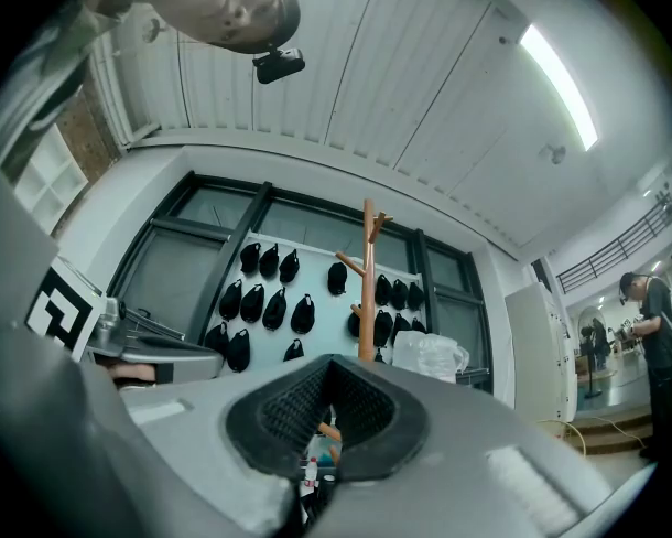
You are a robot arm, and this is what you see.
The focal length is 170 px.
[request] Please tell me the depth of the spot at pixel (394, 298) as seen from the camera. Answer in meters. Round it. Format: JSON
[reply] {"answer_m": 1.3}
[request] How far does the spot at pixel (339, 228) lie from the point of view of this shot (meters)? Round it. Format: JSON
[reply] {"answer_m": 1.6}
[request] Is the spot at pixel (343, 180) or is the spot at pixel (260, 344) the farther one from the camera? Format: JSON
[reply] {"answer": "spot at pixel (343, 180)"}
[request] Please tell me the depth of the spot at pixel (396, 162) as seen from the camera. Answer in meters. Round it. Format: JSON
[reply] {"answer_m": 1.4}
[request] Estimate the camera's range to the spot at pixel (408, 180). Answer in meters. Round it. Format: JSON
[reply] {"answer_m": 1.5}
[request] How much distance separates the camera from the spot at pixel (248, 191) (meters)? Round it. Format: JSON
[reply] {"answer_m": 1.5}
